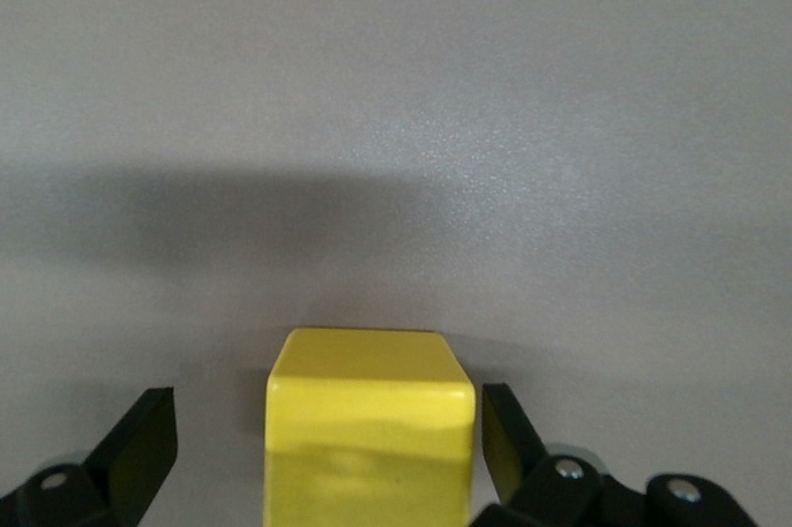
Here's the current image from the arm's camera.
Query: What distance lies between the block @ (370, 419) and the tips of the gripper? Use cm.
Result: 4.5cm
